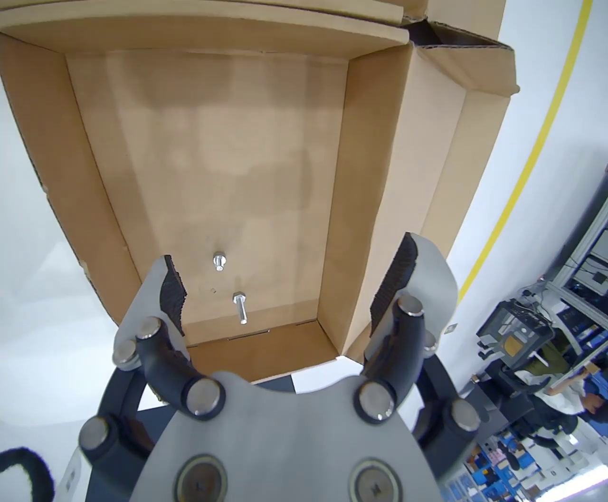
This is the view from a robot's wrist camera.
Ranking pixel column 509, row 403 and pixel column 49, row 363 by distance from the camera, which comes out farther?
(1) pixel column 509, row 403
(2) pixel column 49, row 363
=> 1
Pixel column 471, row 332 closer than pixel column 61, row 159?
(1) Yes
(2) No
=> 2
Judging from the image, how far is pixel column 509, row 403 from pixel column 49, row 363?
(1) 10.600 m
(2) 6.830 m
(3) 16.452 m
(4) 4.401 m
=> 4
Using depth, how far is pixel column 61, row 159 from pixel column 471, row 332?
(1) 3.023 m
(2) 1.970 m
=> 1
